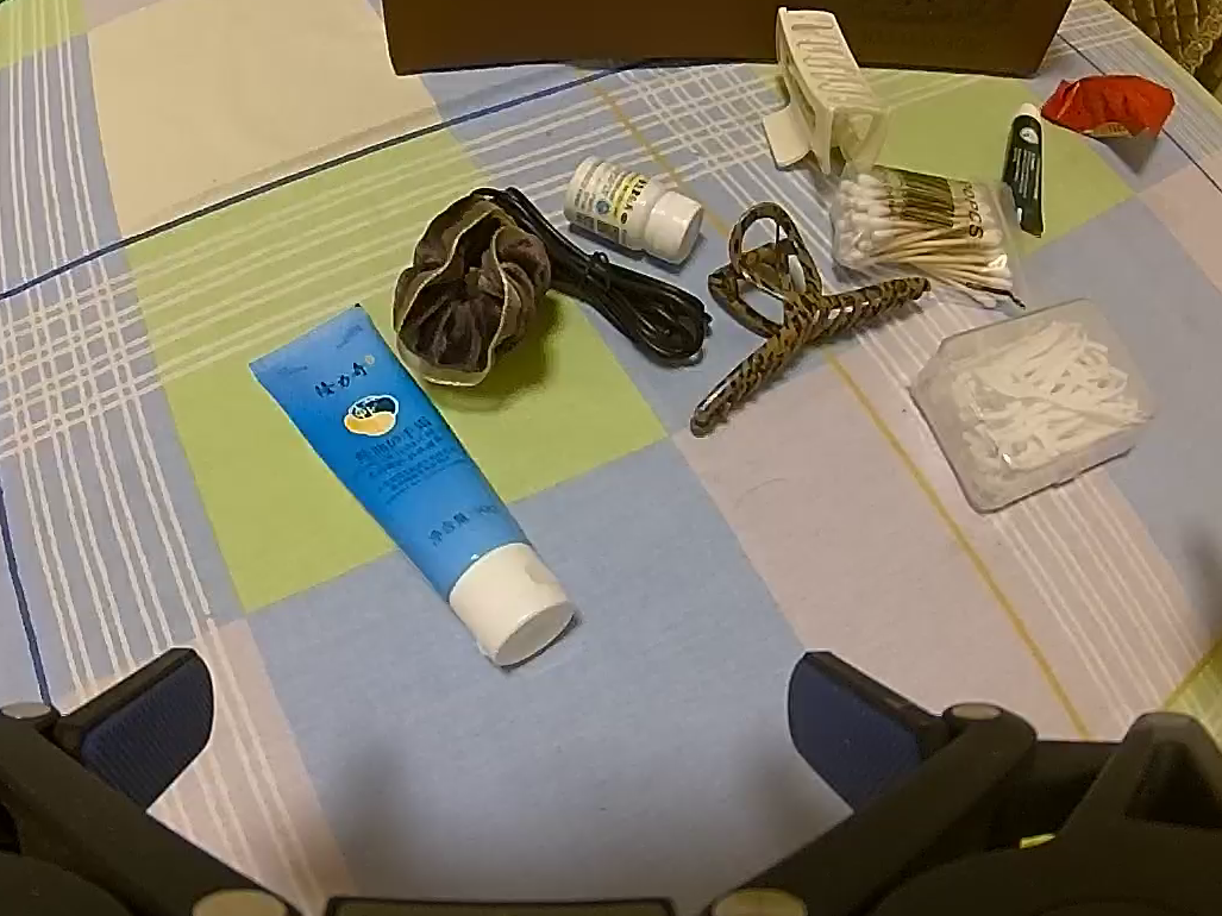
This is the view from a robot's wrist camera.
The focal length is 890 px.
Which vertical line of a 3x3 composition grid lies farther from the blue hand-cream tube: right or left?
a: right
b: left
a: right
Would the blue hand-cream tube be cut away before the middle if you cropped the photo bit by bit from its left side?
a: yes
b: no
a: yes
